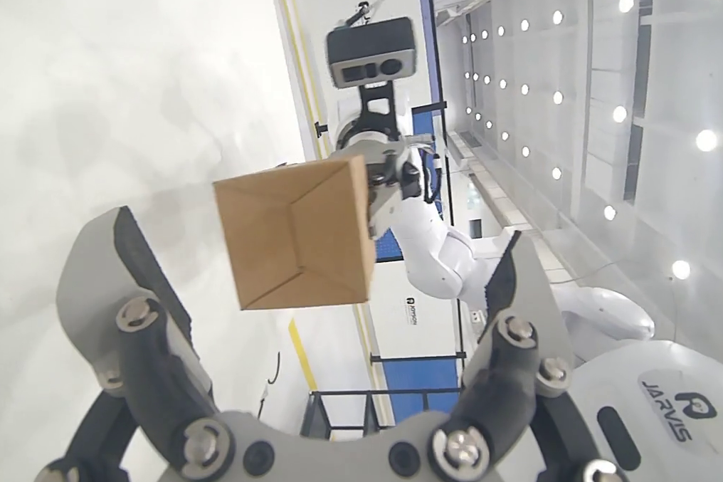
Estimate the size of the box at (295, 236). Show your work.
Real size ≈ 8.5 cm
Opposite edges: (227, 244), (367, 228)
Apparent size = √((367 - 227)² + (244 - 228)²) = 141 px
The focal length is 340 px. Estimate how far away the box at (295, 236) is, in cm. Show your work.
Distance from the camera = focal length · real size / apparent size = 340 · 8.5 / 141 = 20.5 cm
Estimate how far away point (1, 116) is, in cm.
17.3
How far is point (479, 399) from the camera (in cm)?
6.6
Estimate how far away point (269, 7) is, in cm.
60.7
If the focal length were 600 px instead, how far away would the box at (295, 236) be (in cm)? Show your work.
Distance from the camera = focal length · real size / apparent size = 600 · 8.5 / 141 = 36.2 cm
